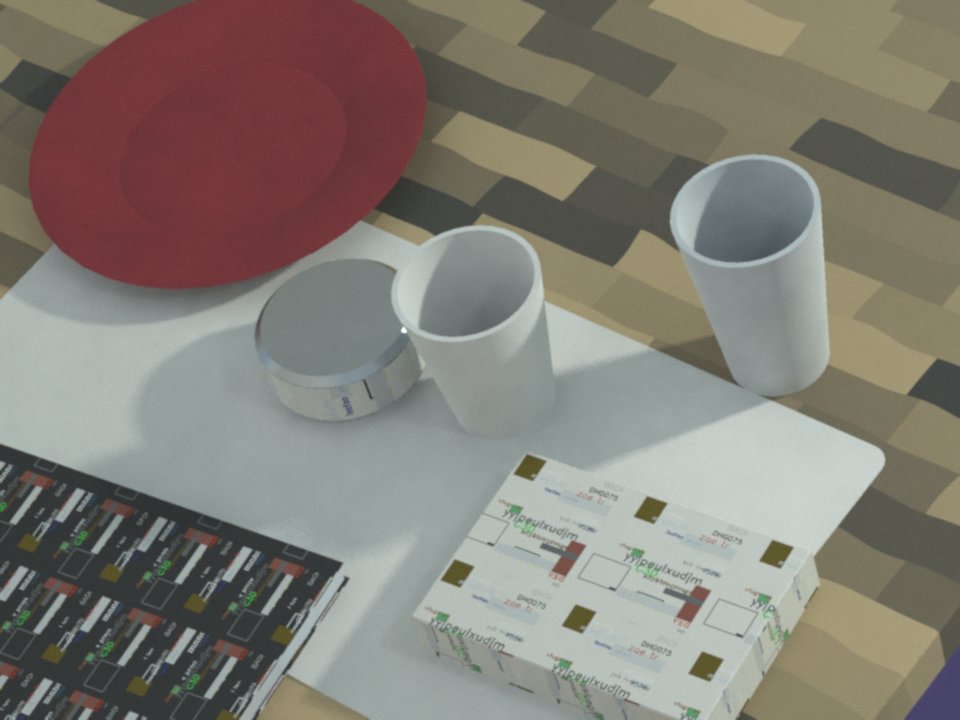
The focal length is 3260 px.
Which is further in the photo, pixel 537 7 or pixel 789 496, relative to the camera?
pixel 537 7

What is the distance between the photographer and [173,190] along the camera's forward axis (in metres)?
1.76

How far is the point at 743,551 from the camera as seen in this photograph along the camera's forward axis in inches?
58.70

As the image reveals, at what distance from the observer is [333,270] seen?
1.65 metres

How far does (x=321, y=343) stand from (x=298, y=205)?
134 millimetres

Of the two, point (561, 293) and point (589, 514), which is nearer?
point (589, 514)

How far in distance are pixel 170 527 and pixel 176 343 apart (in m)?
0.13

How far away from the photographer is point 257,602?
155.3 centimetres

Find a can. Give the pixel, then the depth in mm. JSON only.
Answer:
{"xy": [337, 342], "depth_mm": 1620}

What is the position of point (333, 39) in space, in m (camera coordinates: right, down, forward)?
(-0.081, -0.177, 1.799)

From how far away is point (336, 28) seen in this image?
5.911 ft

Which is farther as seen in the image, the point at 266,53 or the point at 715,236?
the point at 266,53

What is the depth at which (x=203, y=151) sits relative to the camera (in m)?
1.77

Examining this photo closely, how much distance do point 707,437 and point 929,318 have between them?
0.13 meters

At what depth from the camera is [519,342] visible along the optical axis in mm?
1546

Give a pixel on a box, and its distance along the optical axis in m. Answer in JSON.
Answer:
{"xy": [615, 598], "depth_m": 1.490}

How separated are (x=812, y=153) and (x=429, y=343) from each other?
261 millimetres

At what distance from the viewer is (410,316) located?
1.57 metres

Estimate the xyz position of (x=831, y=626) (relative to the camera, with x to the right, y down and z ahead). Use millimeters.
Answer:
(161, 122, 1490)
